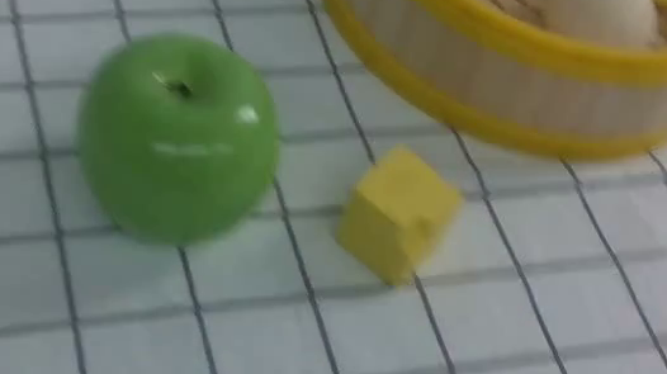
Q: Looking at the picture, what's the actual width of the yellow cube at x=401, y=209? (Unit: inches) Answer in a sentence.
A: The true width of the yellow cube at x=401, y=209 is 1.7in.
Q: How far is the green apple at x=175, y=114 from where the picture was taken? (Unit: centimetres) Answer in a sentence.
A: Measured from the camera, the green apple at x=175, y=114 is 42.9cm away.
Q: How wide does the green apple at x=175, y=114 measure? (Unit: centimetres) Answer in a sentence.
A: From the image, the width of the green apple at x=175, y=114 is estimated at 7.8cm.
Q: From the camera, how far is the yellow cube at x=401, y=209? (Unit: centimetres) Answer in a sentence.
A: The range from the camera to the yellow cube at x=401, y=209 is 47.0cm.
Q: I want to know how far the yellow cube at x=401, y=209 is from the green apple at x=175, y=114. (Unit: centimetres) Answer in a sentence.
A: The segment joining the yellow cube at x=401, y=209 and the green apple at x=175, y=114 has a length of 10.5cm.
